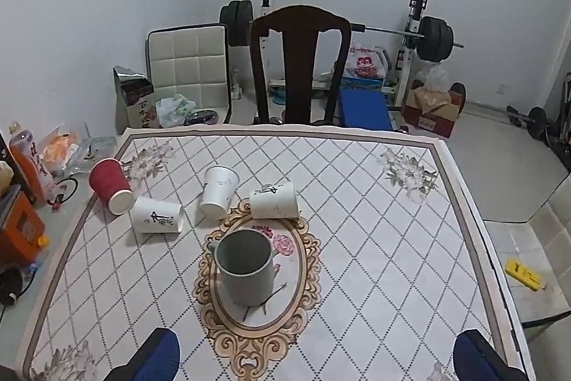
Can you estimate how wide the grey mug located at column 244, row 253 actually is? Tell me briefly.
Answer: Around 8.5 centimetres across.
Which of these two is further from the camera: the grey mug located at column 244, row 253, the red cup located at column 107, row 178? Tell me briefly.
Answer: Probably the red cup.
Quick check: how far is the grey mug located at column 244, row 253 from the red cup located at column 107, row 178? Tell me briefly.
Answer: ~37.0 centimetres
